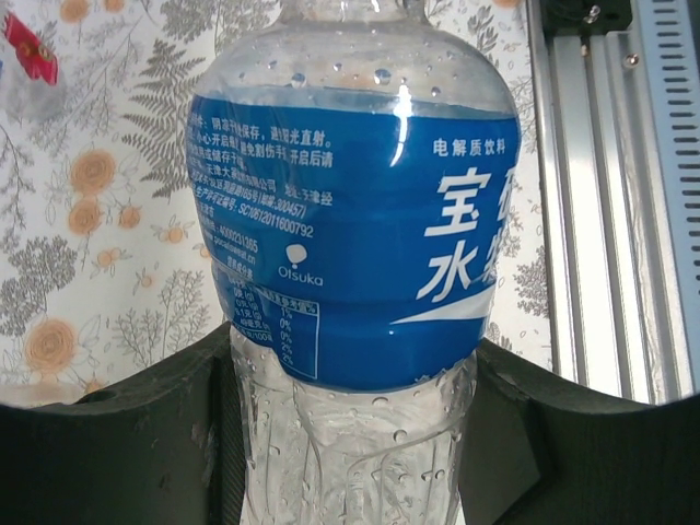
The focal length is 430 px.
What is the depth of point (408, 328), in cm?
6.6
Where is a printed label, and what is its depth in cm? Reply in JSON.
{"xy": [353, 224], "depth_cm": 6.0}
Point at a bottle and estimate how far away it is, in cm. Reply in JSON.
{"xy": [353, 141], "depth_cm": 5.6}
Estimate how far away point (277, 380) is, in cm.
8.1
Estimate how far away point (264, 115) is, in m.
0.060
